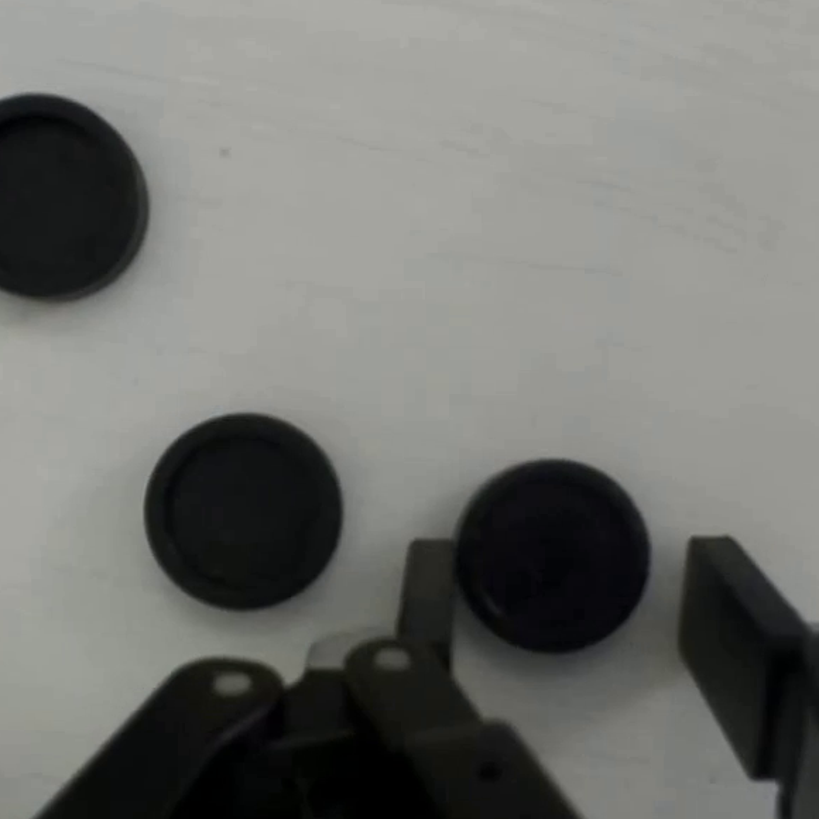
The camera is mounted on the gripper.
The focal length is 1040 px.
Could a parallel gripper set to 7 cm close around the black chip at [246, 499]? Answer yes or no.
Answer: yes
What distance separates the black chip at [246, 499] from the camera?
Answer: Measured from the camera, the black chip at [246, 499] is 16.8 cm away.
